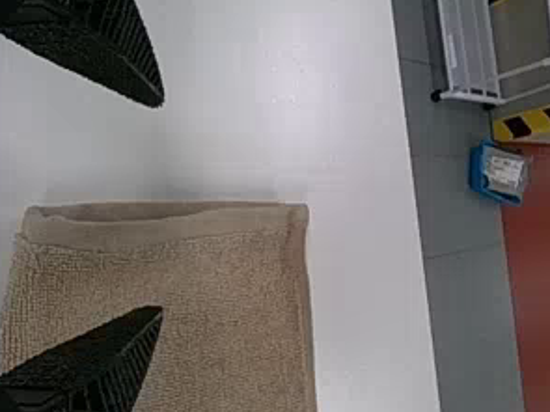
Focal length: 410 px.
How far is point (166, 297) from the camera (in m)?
0.23
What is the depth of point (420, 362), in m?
0.35
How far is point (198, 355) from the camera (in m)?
0.24
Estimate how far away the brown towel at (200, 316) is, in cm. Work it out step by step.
Real size ≈ 16.9 cm
Edges: (2, 316), (310, 316)
Size in the image = 310 - 2 = 308 px
Distance = focal length · real size / size in the image = 410 · 16.9 / 308 = 22.5 cm
